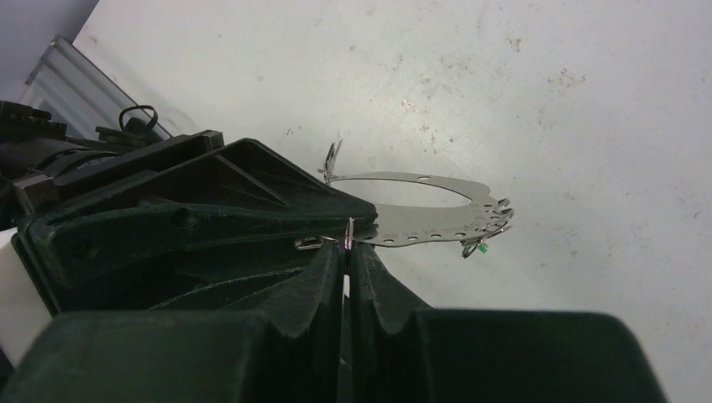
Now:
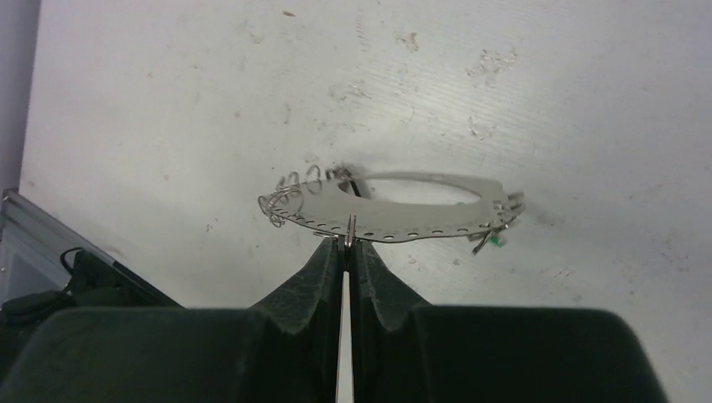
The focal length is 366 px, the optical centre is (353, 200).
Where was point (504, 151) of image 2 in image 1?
[555, 141]
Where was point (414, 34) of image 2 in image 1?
[519, 40]
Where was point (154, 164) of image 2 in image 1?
[251, 62]
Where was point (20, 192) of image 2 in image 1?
[75, 43]
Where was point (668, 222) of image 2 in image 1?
[642, 215]
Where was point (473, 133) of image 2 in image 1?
[539, 122]
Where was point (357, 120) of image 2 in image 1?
[455, 86]
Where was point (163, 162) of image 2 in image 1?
[261, 64]
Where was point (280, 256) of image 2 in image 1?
[352, 171]
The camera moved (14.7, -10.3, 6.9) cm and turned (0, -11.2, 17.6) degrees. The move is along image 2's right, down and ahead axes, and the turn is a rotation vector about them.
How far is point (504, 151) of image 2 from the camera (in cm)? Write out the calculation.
In image 1: (555, 141)
Lens distortion: small
Corrected for the turn = (555, 141) rotated by (0, 11.2, -17.6) degrees = (627, 55)
Disparity in x = 627 - 504 = 123 px
Pixels from centre = 627 - 353 = 274 px
Depth = (focal length × move right - pixels from centre × move ahead) / disparity = (366 × 14.7 - 274 × 6.9) / 123 = (5380.2 - 1890.6) / 123 = 3489.6 / 123 = 28.4 cm
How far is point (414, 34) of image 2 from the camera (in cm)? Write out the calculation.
In image 1: (519, 40)
Lens distortion: small
Corrected for the turn = (519, 40) rotated by (0, 11.2, -17.6) degrees = (548, -35)
Disparity in x = 548 - 414 = 134 px
Pixels from centre = 548 - 353 = 195 px
Depth = (focal length × move right - pixels from centre × move ahead) / disparity = (366 × 14.7 - 195 × 6.9) / 134 = (5380.2 - 1345.5) / 134 = 4034.7 / 134 = 30.1 cm
